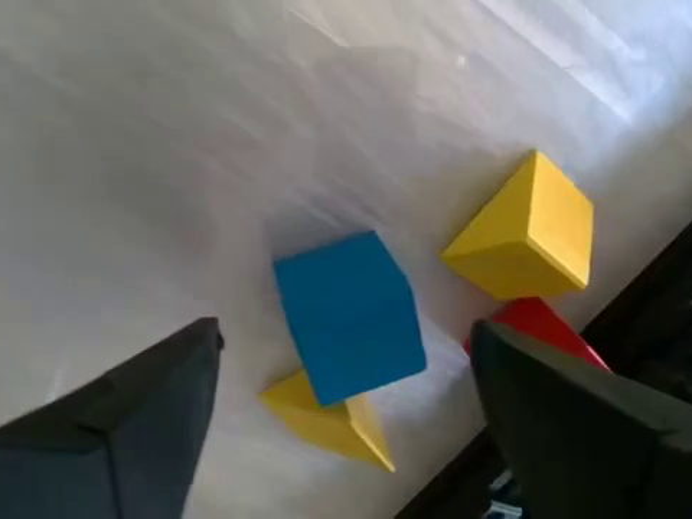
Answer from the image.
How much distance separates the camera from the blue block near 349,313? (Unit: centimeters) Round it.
Approximately 12 cm.
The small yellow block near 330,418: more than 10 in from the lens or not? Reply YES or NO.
NO
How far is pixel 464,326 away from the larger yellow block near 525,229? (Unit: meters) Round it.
approx 0.05 m
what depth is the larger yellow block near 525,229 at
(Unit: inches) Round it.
5 in, roughly.
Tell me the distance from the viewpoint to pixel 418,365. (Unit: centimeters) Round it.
Its depth is about 13 cm.
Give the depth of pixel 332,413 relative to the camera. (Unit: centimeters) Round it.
14 cm from the camera.
